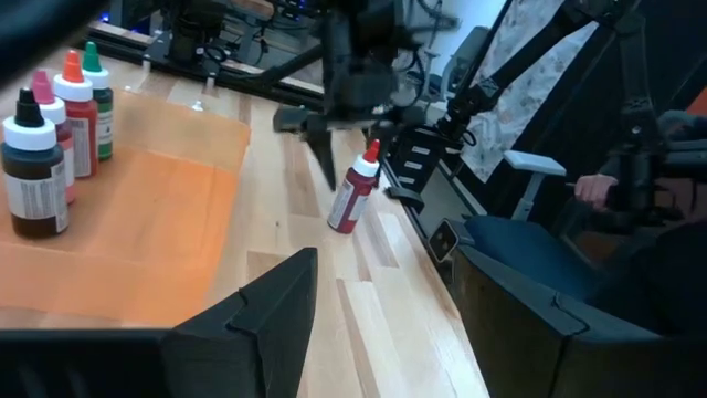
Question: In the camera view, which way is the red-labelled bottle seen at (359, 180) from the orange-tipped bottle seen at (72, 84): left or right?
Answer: right

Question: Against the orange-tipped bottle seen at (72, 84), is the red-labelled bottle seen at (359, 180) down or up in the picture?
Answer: down

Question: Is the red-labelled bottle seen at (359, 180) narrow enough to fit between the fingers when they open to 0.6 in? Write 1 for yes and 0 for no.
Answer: 0

